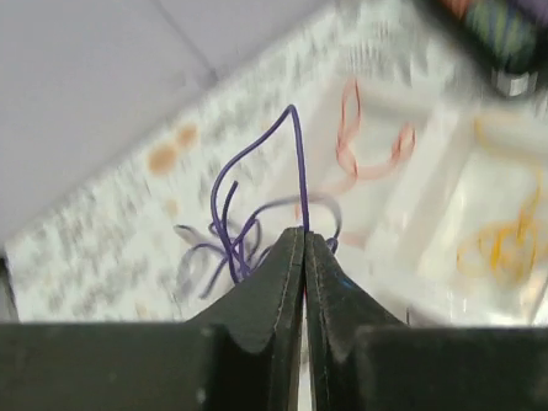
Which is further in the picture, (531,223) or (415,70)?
(415,70)

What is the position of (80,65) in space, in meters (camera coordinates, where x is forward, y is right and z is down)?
(0.505, -0.199, -0.144)

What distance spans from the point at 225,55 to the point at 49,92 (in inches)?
7.67

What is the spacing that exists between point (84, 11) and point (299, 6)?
0.778 ft

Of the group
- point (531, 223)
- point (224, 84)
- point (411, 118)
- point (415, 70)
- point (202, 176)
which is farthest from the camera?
point (224, 84)

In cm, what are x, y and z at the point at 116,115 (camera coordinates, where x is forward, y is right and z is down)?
(56.8, -18.2, -10.5)

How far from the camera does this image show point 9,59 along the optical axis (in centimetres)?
47.0

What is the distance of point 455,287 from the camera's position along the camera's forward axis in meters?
0.392

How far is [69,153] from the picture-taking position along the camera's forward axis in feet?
1.901

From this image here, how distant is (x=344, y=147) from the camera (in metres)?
0.476

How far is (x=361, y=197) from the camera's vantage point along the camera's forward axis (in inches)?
17.93

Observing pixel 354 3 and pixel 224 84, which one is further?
pixel 224 84

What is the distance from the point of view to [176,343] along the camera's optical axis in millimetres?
34

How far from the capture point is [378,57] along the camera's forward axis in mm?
509

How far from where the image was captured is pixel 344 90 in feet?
1.452

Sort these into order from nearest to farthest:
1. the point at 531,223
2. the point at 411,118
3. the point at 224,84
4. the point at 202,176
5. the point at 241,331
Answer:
the point at 241,331 < the point at 531,223 < the point at 411,118 < the point at 202,176 < the point at 224,84

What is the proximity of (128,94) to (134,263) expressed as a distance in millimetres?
191

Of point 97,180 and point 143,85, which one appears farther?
point 97,180

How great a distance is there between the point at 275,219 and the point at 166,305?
7.05 inches

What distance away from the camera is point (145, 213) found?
1.848ft

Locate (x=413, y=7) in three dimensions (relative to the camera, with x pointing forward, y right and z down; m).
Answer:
(0.513, 0.154, -0.218)

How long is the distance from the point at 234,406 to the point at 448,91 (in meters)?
0.473

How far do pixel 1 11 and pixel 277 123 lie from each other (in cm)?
27.5
